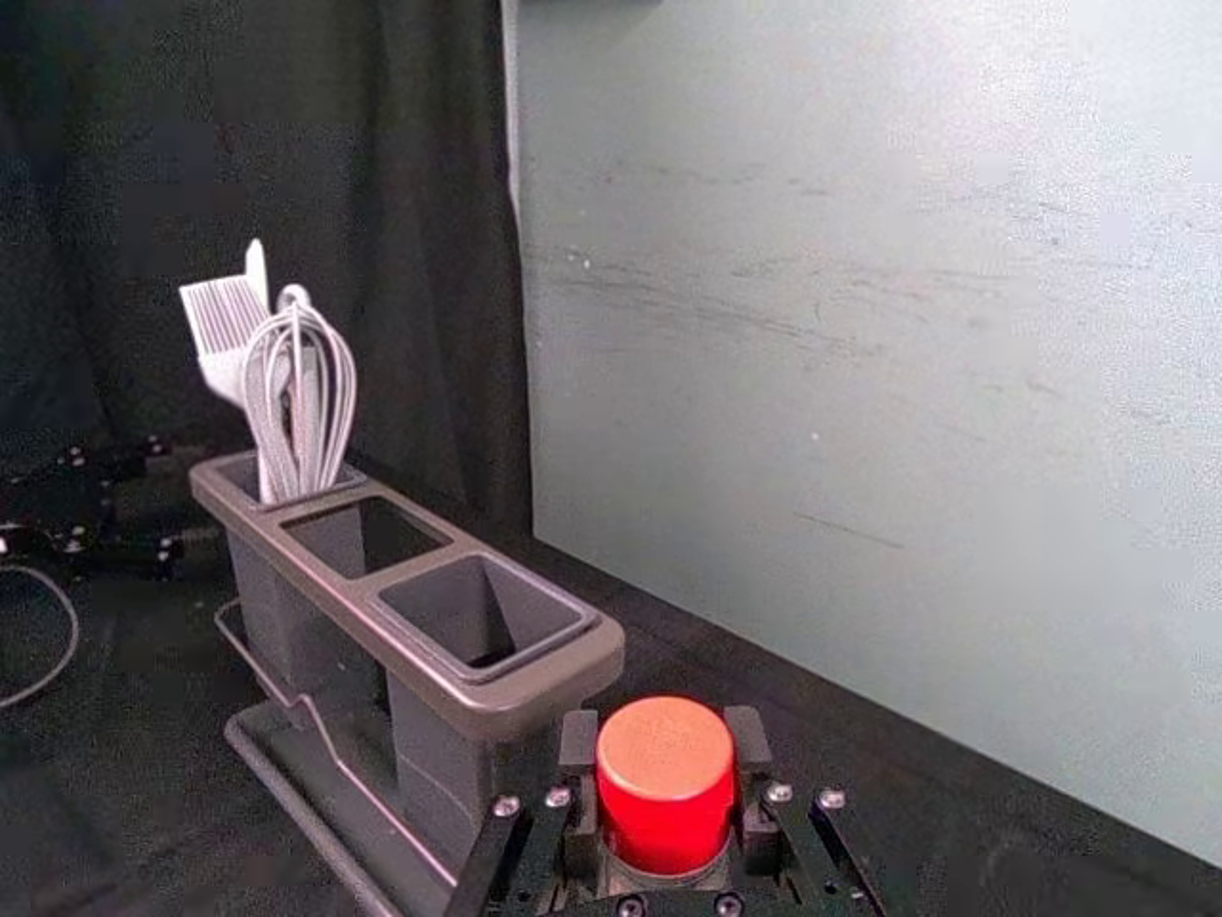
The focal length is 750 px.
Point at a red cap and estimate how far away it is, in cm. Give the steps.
Location: (663, 772)
Edges: (667, 696), (667, 875)
Size in pixels = 875 − 696 = 179 px
Actual size ≈ 2.9 cm
Distance from the camera = focal length × actual size ÷ size in pixels = 750 × 2.9 ÷ 179 = 12.2 cm
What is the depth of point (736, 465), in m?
0.849
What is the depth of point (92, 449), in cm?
45.2
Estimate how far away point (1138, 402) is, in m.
0.574
